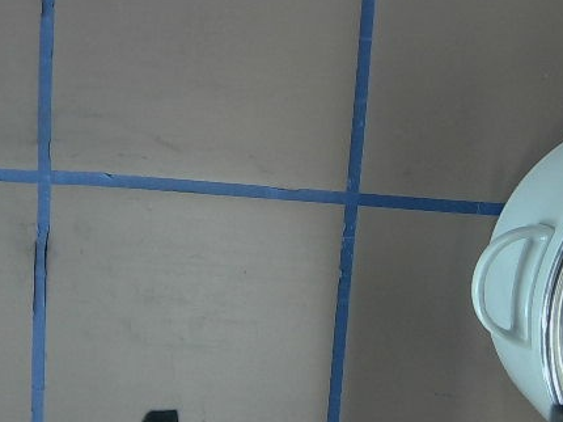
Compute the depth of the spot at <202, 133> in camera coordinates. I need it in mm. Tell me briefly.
Along the camera's viewing axis, the spot at <202, 133> is 469 millimetres out.
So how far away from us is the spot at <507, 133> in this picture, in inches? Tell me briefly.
Seen from the camera, the spot at <507, 133> lies at a depth of 17.8 inches.
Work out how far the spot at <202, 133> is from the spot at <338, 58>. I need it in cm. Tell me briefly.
The distance separating the spot at <202, 133> and the spot at <338, 58> is roughly 11.9 centimetres.
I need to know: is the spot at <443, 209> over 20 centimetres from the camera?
yep
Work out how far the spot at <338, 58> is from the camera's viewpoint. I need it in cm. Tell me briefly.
The z-distance from the camera to the spot at <338, 58> is 45.5 centimetres.
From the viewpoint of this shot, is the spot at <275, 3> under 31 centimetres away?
nope
